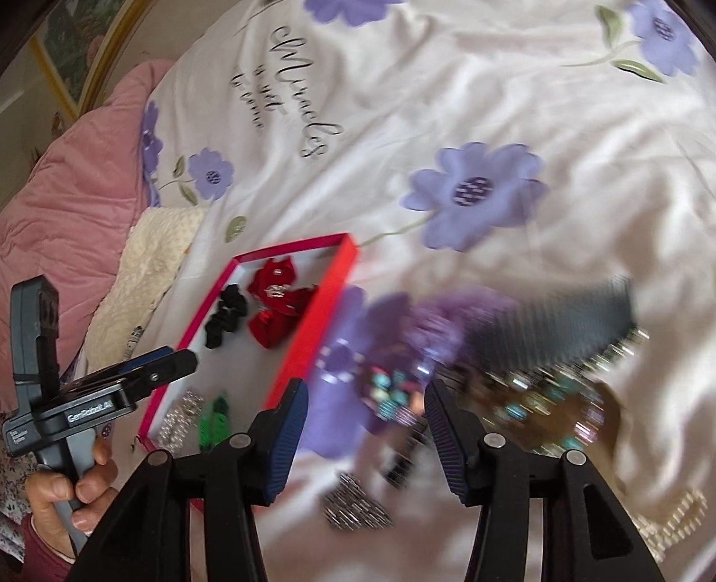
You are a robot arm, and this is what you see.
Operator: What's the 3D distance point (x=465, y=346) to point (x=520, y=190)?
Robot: 18.8cm
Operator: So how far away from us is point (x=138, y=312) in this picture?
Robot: 45.7cm
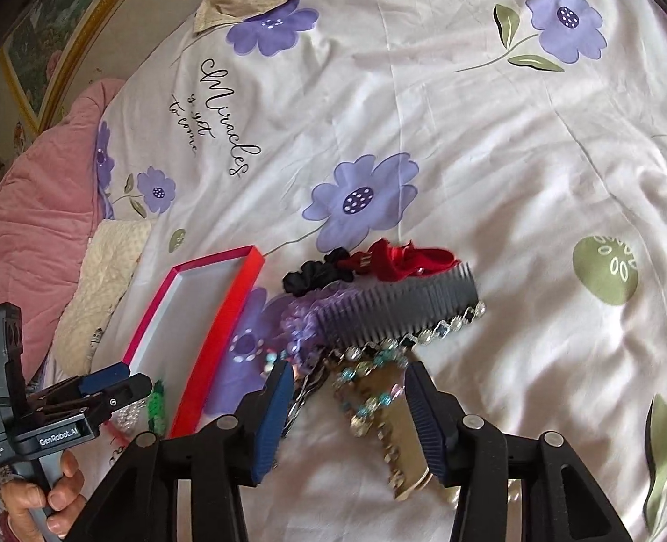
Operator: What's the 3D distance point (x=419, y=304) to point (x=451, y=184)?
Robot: 16.3cm
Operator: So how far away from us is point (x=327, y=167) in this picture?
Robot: 40.8cm
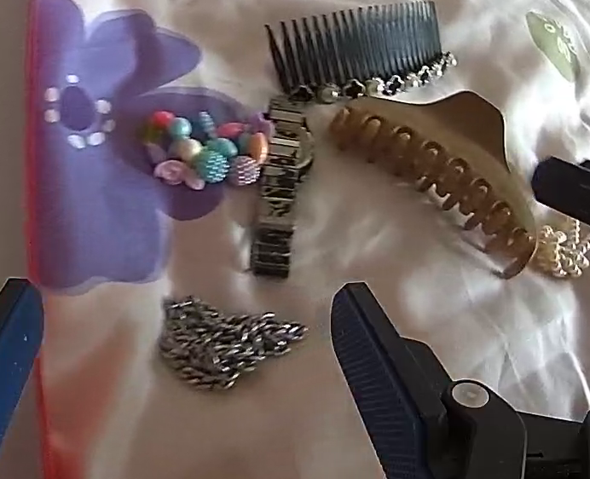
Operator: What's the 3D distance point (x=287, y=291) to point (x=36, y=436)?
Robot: 11.3cm
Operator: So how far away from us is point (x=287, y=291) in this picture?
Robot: 21.6cm
